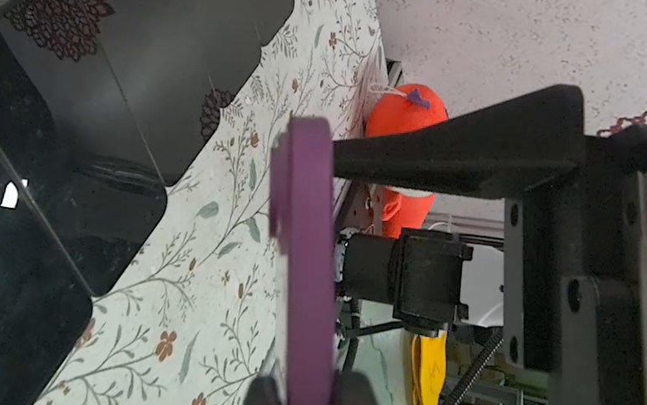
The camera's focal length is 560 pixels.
- How far is pixel <457, 99> from me, looking through this camera?
- ~81.0 centimeters
- Estimate the true distance between pixel <125, 275> and pixel <517, 311>.
- ~22.7 centimeters
- Camera-to-pixel <28, 361> range?
- ~27.1 centimeters
- what is distance of pixel <517, 311> to the camera
- ~19.0 centimeters
- Which sits further from the lens, pixel <346, 401> or pixel <605, 8>?
- Pixel <605, 8>
- Measure the straight-line distance from pixel <346, 401> to pixel <605, 8>.
- ~70.9 centimeters
